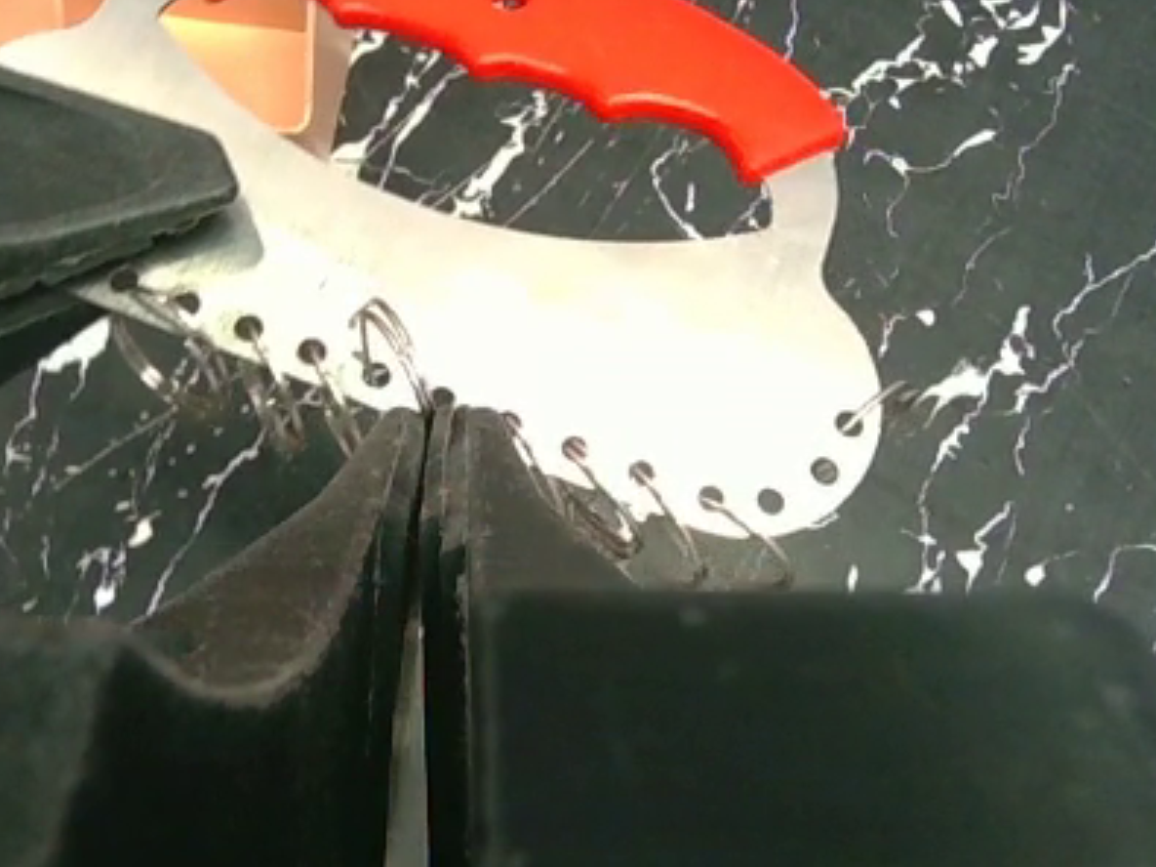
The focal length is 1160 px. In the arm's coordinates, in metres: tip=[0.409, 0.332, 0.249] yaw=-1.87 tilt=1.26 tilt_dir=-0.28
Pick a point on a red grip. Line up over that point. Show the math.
Red grip: at (522, 7)
Spot straight below the gripper: (480, 621)
Gap right in the picture ≈ 0.013 m
Gap up in the picture ≈ 0.076 m
Picture right, in the arm's axes = (cos(yaw), sin(yaw)) = (cos(-1.87), sin(-1.87)) = (-0.295, -0.956)
Picture up, in the arm's axes = (-sin(yaw), cos(yaw)) = (0.956, -0.295)
Move = gap right × picture right + gap up × picture up = 0.013 × (-0.295, -0.956) + 0.076 × (0.956, -0.295) = (0.069, -0.035) m
New position = tip + move = (0.409, 0.332) + (0.069, -0.035) = (0.478, 0.297) m
Distance to move = √(0.069² + (-0.035)²) = 0.077 m
Lined up to begin with (within 0.02 m)? 0.077 ≥ 0.02, so no
